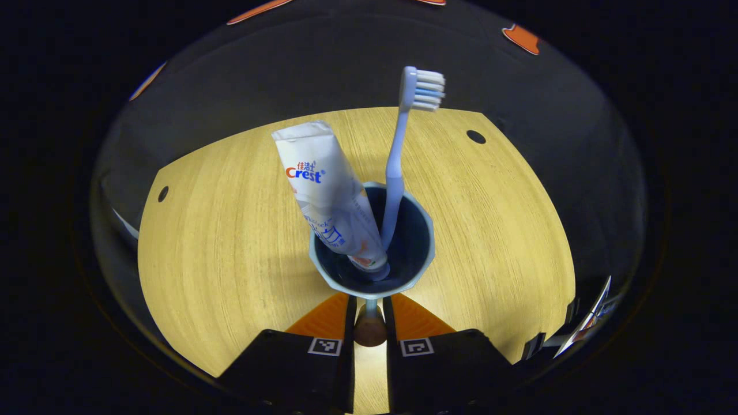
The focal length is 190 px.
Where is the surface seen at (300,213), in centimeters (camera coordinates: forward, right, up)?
(23.3, -9.0, -0.3)

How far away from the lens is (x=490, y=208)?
256 mm

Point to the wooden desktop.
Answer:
(230, 242)

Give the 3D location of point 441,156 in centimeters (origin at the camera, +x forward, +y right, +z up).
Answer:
(29.5, 13.1, 11.0)

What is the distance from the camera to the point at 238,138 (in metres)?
0.298

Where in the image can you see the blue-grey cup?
(372, 285)

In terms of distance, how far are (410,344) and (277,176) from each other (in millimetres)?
286

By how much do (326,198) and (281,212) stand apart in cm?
18.5

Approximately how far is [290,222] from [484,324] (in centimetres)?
31.5

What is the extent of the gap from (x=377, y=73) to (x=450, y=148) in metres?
0.226

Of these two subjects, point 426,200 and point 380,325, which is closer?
point 380,325

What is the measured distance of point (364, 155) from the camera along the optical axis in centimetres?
28.5

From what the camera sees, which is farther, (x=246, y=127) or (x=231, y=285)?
(x=246, y=127)

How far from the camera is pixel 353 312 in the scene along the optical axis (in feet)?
0.332

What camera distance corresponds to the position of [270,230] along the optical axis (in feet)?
0.719

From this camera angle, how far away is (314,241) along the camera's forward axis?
0.351ft

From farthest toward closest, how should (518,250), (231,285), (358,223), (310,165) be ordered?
1. (518,250)
2. (231,285)
3. (358,223)
4. (310,165)

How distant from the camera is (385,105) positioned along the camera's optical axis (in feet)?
1.190

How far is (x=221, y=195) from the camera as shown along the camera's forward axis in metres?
0.236
